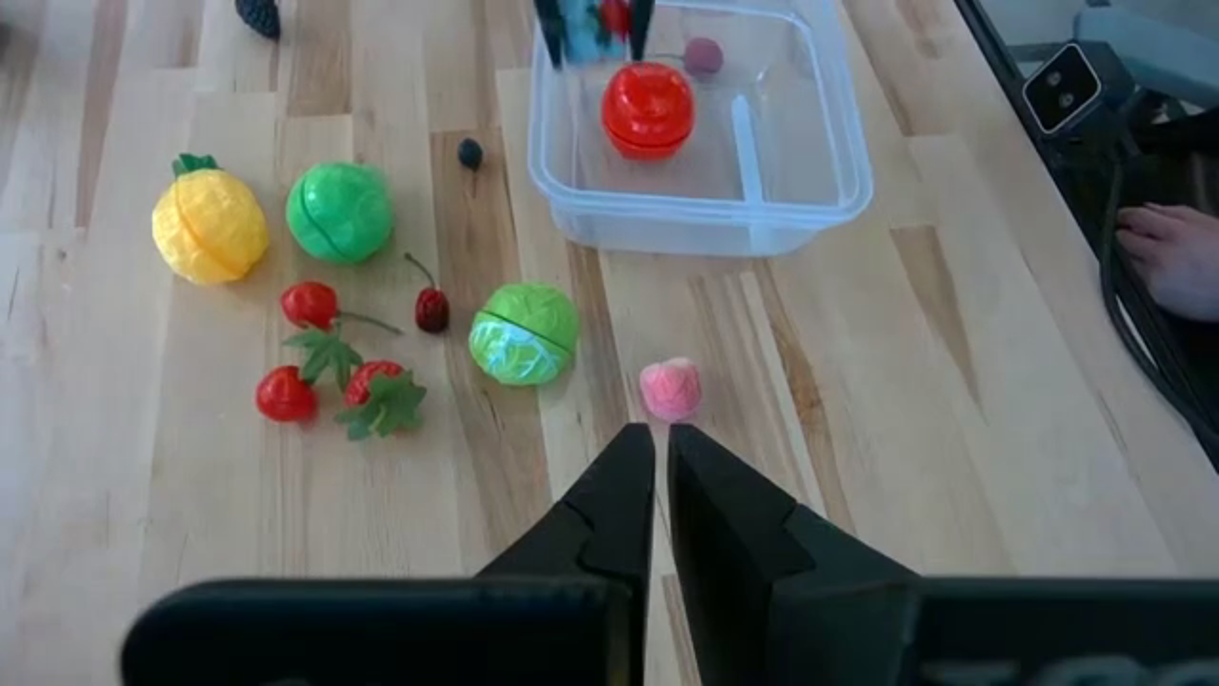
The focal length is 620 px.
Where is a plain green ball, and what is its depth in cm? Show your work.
Position in the image: (339, 208)
Endpoints: (339, 162), (339, 262)
Span in the image = 262 - 162 = 100 px
True span ≈ 4.9 cm
Depth = focal length * true span / span in the image = 620 * 4.9 / 100 = 30.4 cm
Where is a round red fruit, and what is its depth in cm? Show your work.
Position in the image: (286, 399)
Endpoints: (286, 366), (286, 422)
Span in the image = 422 - 366 = 56 px
True span ≈ 2.6 cm
Depth = focal length * true span / span in the image = 620 * 2.6 / 56 = 28.8 cm
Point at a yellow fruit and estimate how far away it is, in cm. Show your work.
Position in the image: (210, 221)
Endpoints: (173, 270), (239, 181)
Span in the image = sqrt((239 - 173)^2 + (270 - 181)^2) = 111 px
True span ≈ 5.3 cm
Depth = focal length * true span / span in the image = 620 * 5.3 / 111 = 29.6 cm
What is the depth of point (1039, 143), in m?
0.428
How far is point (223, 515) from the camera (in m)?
0.273
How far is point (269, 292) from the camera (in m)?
0.317
